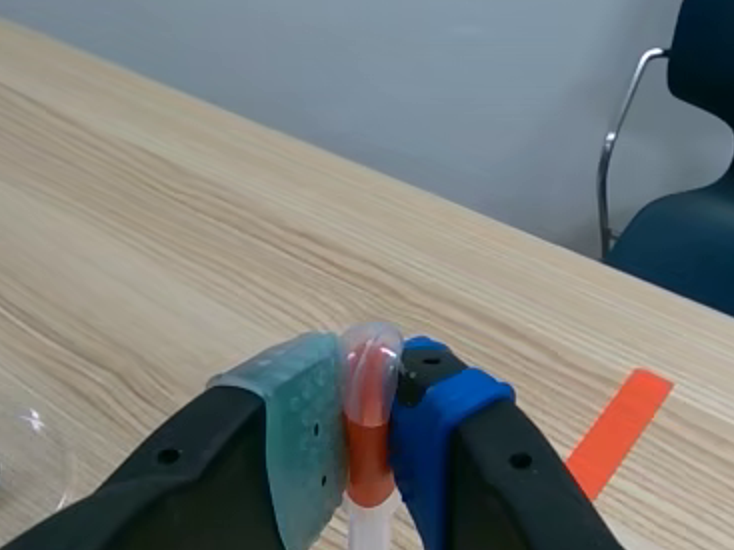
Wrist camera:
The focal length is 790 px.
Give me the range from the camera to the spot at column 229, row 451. 0.087 meters
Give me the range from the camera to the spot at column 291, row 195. 0.498 meters
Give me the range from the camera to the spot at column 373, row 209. 0.483 meters
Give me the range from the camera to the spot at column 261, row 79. 1.093 meters
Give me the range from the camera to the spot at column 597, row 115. 0.992 meters
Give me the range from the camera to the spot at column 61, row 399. 0.377 meters
